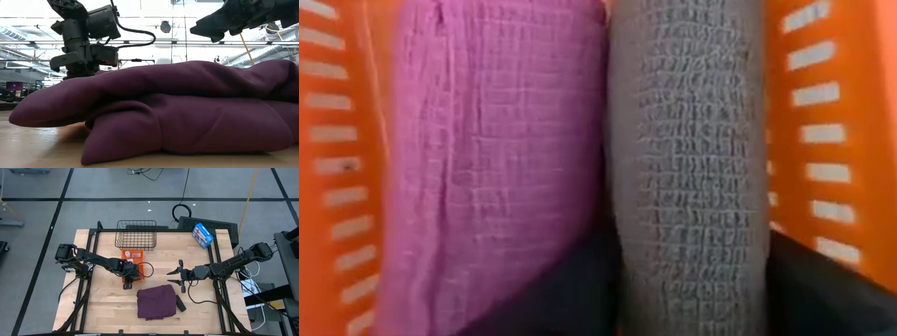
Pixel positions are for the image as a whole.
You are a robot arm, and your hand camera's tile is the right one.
With respect to the gripper tips, the lateral displacement of the pink roll at [490, 137] is 0.037 m left.
The Euclidean distance from the gripper fingertips to the brown roll at [686, 120] is 0.039 m.
Viewed through the wrist-mounted camera, the pink roll at [490, 137] is displaced vertically from the gripper's boresight by 0.029 m up.
By my estimate, the pink roll at [490, 137] is 0.085 m from the camera.
